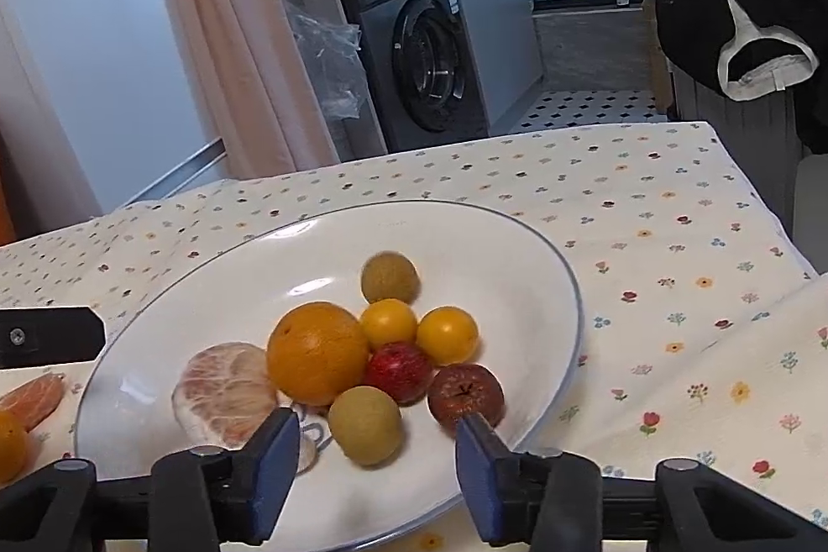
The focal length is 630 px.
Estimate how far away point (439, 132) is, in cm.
190.7
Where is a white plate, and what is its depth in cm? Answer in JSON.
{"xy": [480, 260], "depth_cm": 27.3}
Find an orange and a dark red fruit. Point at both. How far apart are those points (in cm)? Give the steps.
Orange: at (317, 347), depth ≈ 23.2 cm
Dark red fruit: at (462, 388), depth ≈ 21.0 cm
Offset in the image plane ≈ 5.3 cm
Depth offset = 23.2 − 21.0 = 2.2 cm
Total distance = √(offset in the image plane² + depth offset²) = √(5.3² + 2.2²) = 5.7 cm
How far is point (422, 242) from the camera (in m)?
0.30
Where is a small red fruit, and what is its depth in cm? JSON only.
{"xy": [400, 370], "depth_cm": 23.1}
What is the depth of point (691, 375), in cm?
19.4
